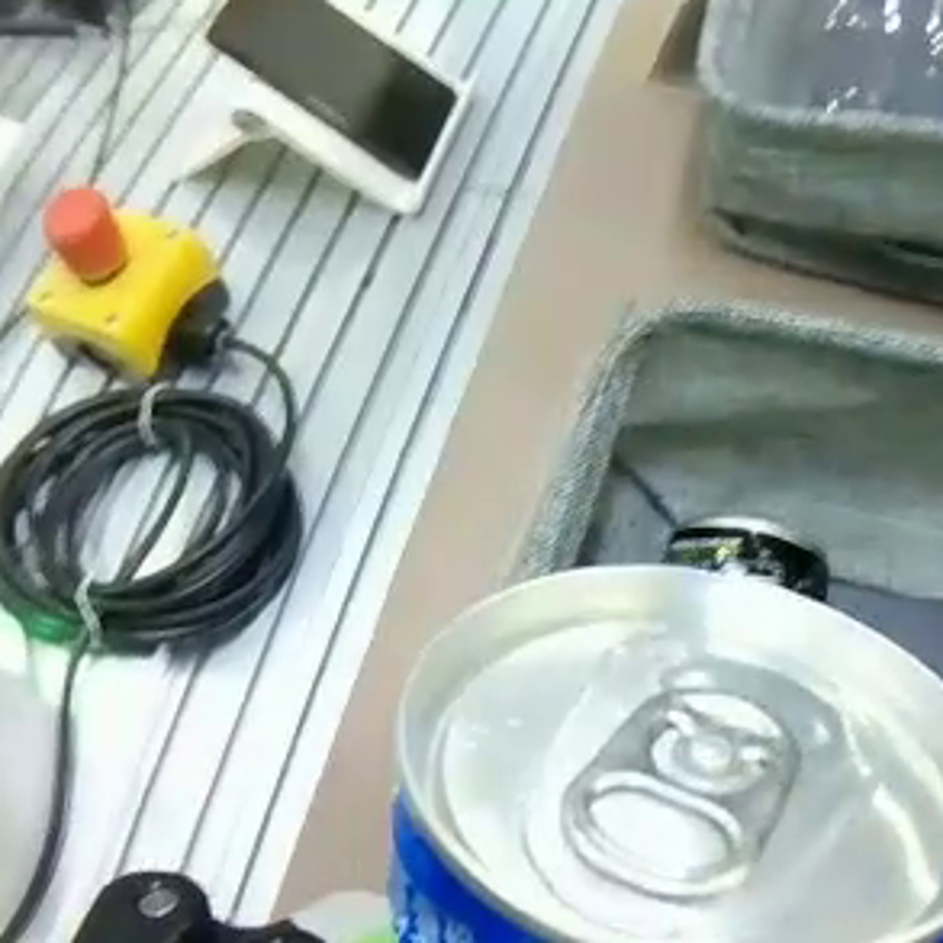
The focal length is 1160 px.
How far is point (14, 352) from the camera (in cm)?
61.2
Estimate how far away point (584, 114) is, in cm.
49.6
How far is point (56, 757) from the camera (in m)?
0.472
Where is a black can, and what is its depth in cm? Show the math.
Pixel: (757, 542)
Opposite edges: (672, 531), (829, 569)
Size in the image = sqrt((829 - 672)^2 + (569 - 531)^2) = 162 px
True size ≈ 4.9 cm
Depth = focal length * true size / size in the image = 1160 * 4.9 / 162 = 35.1 cm
